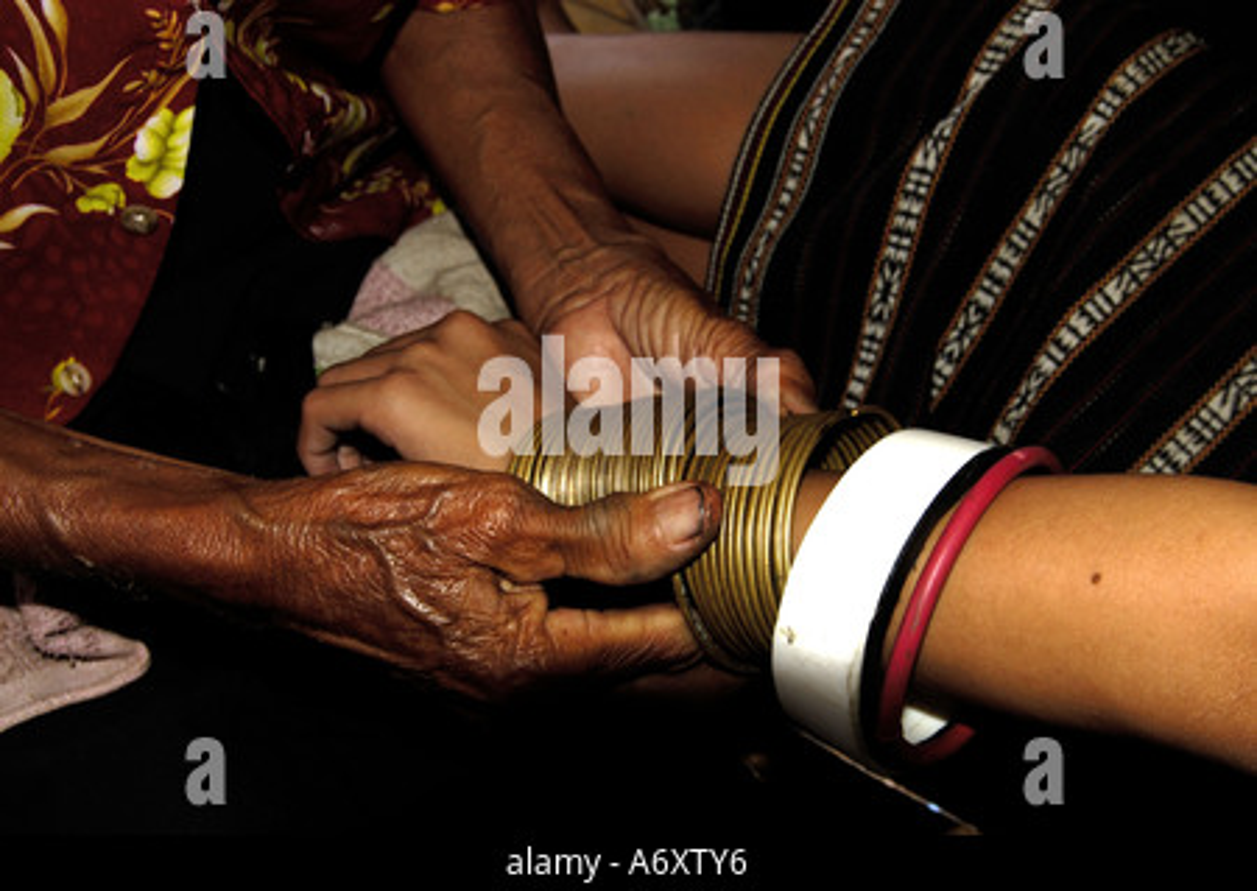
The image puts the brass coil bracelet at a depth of 17.0 in.
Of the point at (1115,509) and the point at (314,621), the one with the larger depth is the point at (314,621).
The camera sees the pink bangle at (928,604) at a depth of 15.1 in.
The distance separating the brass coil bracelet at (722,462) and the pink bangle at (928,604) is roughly 2.9 in.
